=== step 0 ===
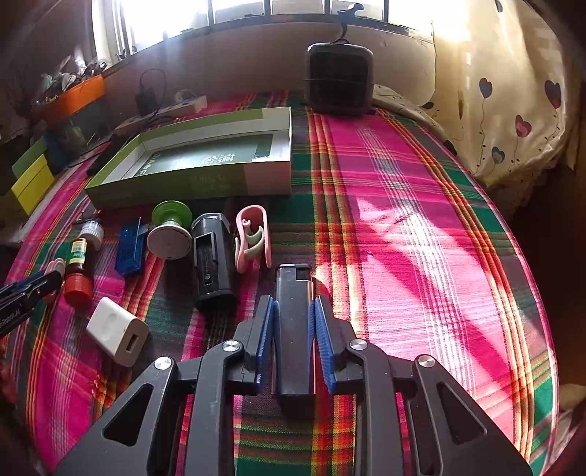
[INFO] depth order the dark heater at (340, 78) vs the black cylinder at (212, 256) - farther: dark heater
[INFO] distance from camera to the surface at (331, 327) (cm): 9.0
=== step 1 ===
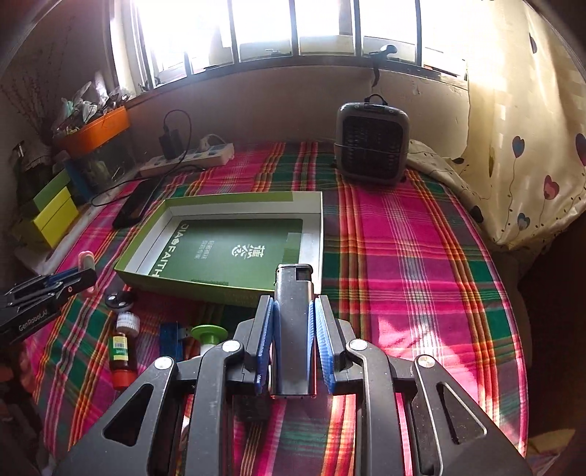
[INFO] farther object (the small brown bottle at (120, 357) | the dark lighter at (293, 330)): small brown bottle
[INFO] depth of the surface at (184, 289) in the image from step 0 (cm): 13.9
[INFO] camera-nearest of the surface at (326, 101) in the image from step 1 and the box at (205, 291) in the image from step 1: box at (205, 291) in the image from step 1
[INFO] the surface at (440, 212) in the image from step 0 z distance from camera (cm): 17.7
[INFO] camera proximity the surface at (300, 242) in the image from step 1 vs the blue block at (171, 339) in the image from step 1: blue block at (171, 339) in the image from step 1
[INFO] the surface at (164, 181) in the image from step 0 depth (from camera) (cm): 17.8
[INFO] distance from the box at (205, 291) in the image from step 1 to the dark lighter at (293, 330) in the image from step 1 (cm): 12.3
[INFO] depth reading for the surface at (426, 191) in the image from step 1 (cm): 34.0
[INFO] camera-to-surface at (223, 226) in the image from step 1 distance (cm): 29.9
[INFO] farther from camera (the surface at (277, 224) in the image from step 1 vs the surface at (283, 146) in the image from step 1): surface at (283, 146) in the image from step 1
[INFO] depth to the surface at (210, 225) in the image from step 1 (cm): 30.6
